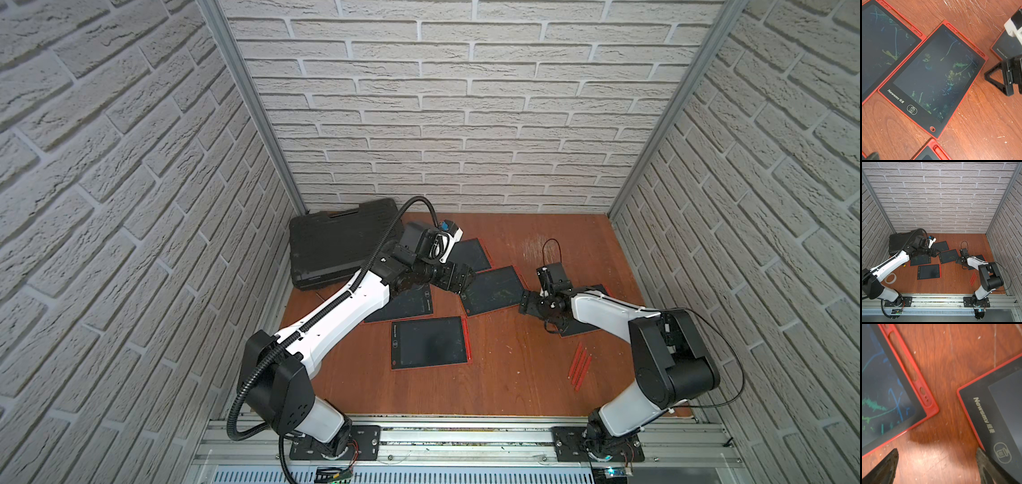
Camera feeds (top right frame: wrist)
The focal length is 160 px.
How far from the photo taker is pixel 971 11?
415 millimetres

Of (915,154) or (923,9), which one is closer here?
(915,154)

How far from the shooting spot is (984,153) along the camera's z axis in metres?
0.32

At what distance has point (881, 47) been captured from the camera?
0.33 meters

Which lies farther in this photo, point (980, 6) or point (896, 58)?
point (980, 6)

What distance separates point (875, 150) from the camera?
0.29m

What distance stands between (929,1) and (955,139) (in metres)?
0.31

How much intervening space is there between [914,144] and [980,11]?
353mm

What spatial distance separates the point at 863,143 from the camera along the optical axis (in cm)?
28.4

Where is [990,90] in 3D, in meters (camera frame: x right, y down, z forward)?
(0.117, 0.024, 0.363)

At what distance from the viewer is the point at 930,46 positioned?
0.36m

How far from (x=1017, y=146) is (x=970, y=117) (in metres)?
0.13

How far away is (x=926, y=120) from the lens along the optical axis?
1.028 ft

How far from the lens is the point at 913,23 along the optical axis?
1.196 ft

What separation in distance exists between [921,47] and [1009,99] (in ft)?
0.79

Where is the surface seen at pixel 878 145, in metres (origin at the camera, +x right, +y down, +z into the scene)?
(-0.105, 0.102, 0.288)

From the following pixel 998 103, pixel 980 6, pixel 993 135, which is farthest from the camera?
pixel 980 6

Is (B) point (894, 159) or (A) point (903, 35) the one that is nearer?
(B) point (894, 159)

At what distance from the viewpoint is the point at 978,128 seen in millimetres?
335

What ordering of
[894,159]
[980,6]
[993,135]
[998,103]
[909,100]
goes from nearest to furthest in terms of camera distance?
[894,159] < [909,100] < [993,135] < [998,103] < [980,6]

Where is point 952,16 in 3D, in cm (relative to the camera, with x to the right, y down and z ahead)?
(2.9, -15.6, 39.6)

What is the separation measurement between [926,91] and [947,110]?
0.06m

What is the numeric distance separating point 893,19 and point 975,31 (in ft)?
0.66
